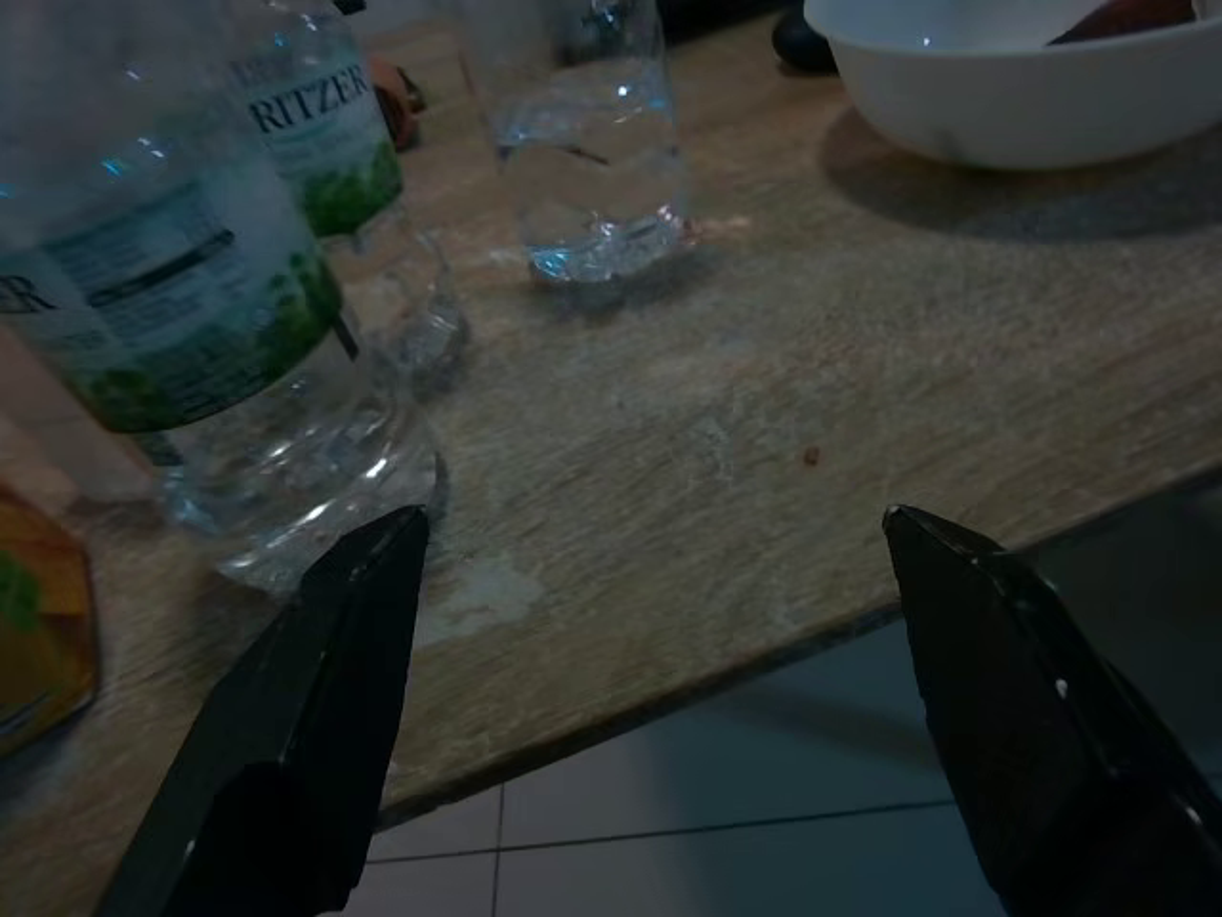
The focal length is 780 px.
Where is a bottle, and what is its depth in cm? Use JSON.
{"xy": [167, 281], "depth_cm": 13.8}
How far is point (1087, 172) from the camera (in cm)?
26.5
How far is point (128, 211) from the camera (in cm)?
12.9
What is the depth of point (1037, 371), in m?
0.197
